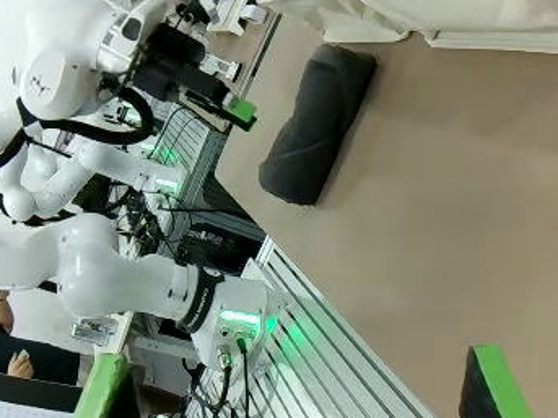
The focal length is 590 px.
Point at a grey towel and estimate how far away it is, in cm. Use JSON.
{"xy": [319, 126], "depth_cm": 72.9}
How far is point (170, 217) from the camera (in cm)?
216.2
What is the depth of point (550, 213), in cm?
42.5
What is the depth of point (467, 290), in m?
0.478
